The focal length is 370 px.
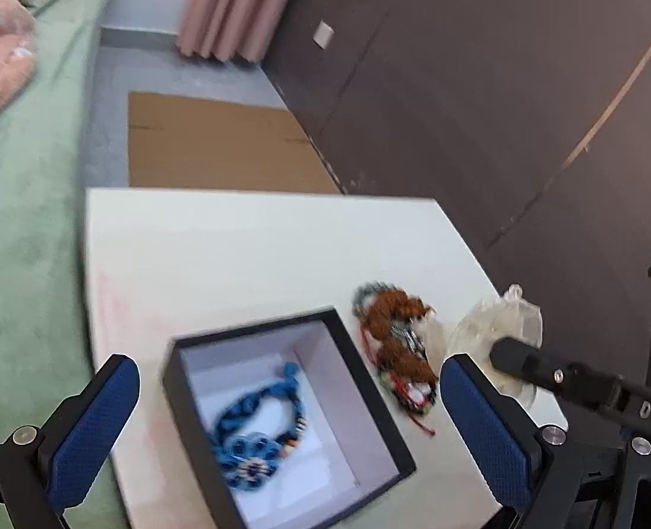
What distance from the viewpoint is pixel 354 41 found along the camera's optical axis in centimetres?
109.8

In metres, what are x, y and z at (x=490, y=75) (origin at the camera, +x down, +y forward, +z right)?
(-0.448, 0.736, 0.413)

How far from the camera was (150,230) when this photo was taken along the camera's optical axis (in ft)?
0.867

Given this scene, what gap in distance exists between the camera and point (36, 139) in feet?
0.864

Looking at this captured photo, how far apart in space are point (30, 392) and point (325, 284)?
0.806ft

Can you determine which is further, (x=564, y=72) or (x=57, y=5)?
(x=564, y=72)

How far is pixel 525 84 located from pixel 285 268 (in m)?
0.736

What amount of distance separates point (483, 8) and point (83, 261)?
100.2cm

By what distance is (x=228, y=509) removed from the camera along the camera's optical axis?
0.445ft

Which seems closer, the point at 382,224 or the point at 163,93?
the point at 382,224

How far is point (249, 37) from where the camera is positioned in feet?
4.652

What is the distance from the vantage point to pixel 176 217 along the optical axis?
28.6 centimetres

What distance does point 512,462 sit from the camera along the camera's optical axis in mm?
68

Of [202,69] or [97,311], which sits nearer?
[97,311]

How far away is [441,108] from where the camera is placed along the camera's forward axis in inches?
34.32

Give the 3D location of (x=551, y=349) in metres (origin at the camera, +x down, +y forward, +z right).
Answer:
(0.189, 0.678, 0.499)

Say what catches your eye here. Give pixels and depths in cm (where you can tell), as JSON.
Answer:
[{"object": "green sheet", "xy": [6, 224], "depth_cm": 20.0}, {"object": "blue beaded bracelet", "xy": [261, 426]}, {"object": "white table", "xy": [237, 248], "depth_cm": 29.8}, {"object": "dark wall", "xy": [493, 76], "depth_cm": 73.2}, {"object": "black jewelry box", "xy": [380, 408], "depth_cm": 20.4}, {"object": "brown bead bracelet", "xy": [398, 343]}]

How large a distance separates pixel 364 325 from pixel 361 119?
38.10 inches
